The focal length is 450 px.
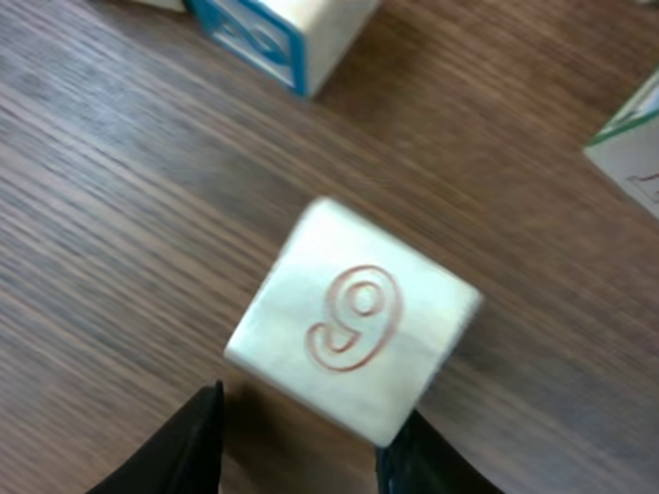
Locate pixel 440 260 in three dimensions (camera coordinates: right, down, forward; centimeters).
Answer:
(2.5, 0.3, 10.2)

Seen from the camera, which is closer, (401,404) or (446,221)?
(401,404)

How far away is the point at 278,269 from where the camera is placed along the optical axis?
0.233 ft

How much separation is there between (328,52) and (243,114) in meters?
0.02

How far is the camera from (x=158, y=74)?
0.10m

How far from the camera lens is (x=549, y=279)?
103 millimetres

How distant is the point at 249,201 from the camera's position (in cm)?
10.1

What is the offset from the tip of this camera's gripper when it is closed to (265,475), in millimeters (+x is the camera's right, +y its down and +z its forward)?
(-7, 16, 3)

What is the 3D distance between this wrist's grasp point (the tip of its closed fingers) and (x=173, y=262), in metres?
0.04

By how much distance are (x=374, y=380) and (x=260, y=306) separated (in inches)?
0.84

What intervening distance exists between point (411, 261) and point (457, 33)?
6.4cm

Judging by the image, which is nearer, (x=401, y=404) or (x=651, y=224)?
(x=401, y=404)

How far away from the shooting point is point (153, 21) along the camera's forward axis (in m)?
0.10

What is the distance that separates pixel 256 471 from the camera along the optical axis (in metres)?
0.10

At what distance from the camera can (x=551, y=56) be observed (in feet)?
0.35

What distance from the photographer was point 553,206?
0.339ft

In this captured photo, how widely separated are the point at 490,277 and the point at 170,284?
7.2cm

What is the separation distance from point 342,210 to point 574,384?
0.07 m

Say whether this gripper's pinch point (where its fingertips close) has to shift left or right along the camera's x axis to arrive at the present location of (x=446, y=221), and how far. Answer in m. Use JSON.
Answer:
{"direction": "right", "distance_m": 0.033}

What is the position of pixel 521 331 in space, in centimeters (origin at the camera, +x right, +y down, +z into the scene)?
(4.2, 1.9, 10.2)

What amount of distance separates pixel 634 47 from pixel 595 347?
0.226 feet

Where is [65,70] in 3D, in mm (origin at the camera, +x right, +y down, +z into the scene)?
(-63, -42, 101)

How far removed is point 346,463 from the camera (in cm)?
9.9

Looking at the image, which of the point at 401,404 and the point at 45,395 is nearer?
the point at 401,404
